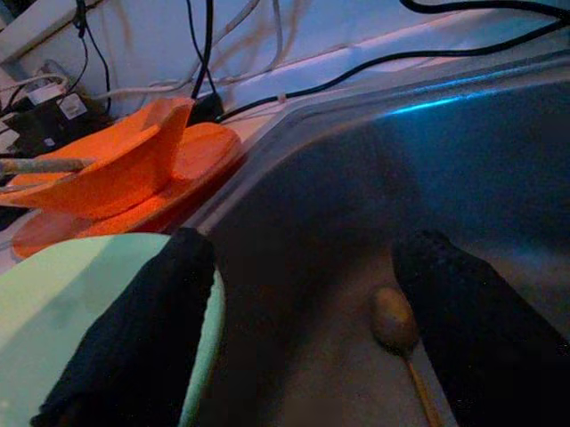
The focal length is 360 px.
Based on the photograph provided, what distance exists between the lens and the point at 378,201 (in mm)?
346

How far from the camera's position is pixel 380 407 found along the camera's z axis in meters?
0.28

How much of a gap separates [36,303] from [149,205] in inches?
4.48

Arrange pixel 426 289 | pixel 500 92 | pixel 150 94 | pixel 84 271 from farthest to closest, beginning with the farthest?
pixel 150 94, pixel 500 92, pixel 84 271, pixel 426 289

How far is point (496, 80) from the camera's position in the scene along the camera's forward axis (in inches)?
10.82

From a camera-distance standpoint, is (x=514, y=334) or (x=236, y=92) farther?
(x=236, y=92)

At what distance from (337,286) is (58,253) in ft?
0.80

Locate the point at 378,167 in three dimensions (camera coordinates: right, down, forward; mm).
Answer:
(88, -39, 332)

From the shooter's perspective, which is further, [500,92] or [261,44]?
[261,44]

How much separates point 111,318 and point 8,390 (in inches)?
6.57

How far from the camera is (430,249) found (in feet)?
0.29

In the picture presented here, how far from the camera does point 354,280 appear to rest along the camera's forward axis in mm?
367

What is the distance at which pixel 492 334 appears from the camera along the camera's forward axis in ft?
0.21

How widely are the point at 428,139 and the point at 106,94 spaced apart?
542 mm

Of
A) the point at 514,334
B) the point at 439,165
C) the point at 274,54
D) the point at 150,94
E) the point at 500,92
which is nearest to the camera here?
the point at 514,334

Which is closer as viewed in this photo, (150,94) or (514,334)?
(514,334)

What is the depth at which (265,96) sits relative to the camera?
46.4 cm

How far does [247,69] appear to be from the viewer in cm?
47.6

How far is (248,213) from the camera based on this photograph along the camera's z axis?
0.28m

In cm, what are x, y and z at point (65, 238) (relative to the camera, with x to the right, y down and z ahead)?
(-19.3, 2.6, 31.3)

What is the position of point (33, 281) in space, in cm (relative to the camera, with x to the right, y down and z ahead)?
(-16.8, 4.8, 23.7)

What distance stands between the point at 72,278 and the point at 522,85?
13.36 inches

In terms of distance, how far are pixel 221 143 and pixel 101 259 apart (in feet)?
0.56
